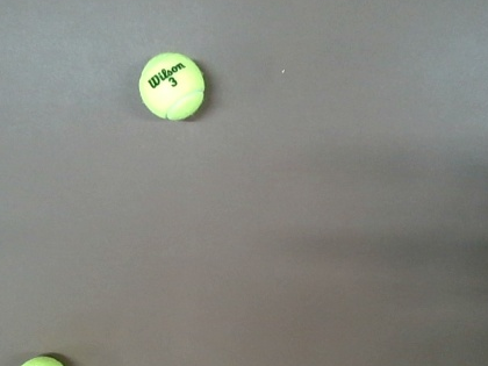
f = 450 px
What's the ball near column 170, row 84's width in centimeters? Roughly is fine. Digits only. 7
